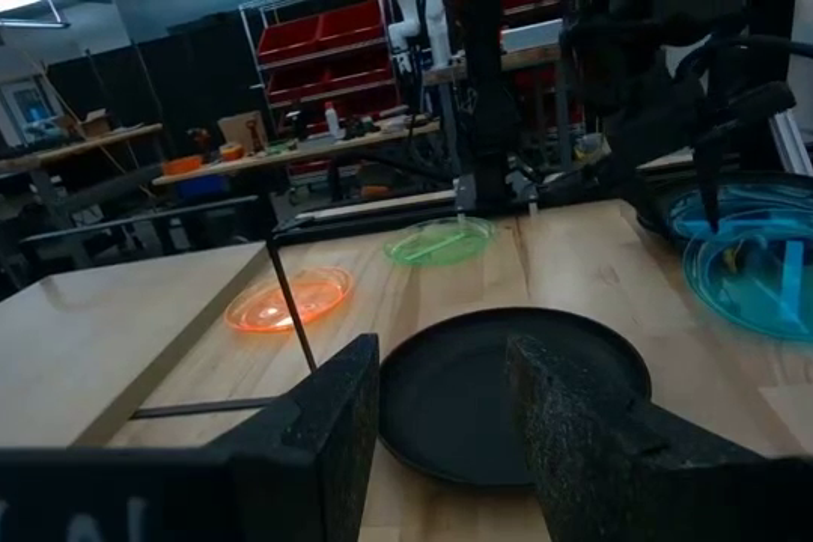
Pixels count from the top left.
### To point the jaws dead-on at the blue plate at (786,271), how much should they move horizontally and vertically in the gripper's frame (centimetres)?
right 31.8 / down 8.4

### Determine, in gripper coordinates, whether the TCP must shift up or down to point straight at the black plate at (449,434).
down

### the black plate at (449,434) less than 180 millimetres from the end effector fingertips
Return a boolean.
false

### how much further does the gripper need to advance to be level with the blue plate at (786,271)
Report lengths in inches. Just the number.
11.8

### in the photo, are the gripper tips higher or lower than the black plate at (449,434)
higher

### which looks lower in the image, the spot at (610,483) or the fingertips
the spot at (610,483)

